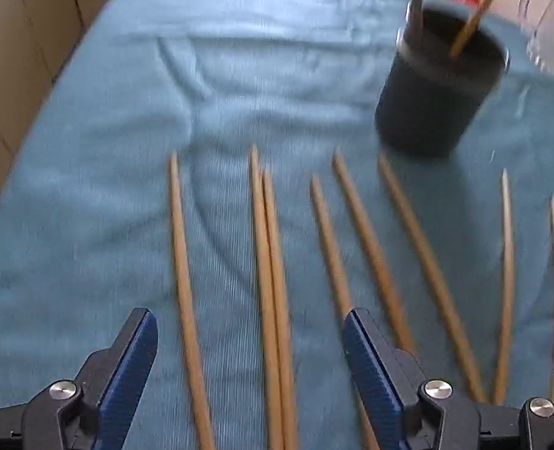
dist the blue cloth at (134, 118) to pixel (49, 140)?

7.2 cm

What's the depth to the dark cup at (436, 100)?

22.9 cm

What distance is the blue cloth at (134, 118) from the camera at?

26.9 cm

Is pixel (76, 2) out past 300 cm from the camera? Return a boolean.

false

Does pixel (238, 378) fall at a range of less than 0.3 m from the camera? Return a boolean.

true

